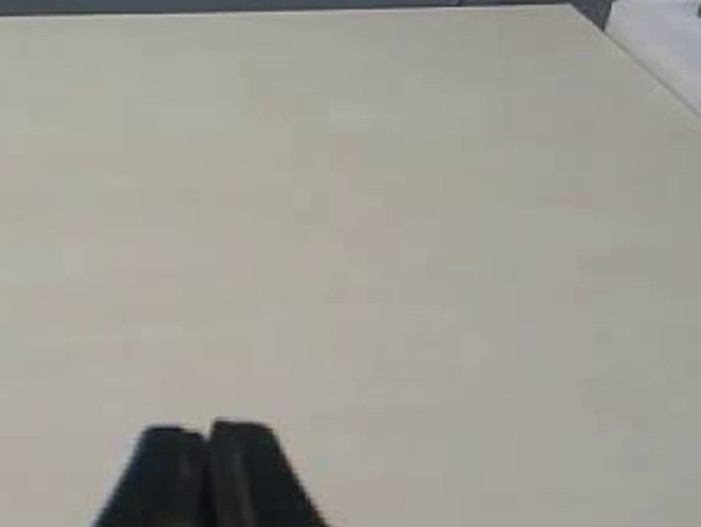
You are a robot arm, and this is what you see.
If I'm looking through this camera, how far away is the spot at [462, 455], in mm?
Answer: The depth is 398 mm.
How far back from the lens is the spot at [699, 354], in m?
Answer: 0.458 m from the camera.
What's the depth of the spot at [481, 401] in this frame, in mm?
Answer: Roughly 420 mm.
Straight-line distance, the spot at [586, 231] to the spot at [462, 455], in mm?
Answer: Around 157 mm, point to point.
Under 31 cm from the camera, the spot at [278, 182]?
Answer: No.
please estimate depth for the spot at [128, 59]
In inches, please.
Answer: The camera is 24.0 in from the spot at [128, 59].
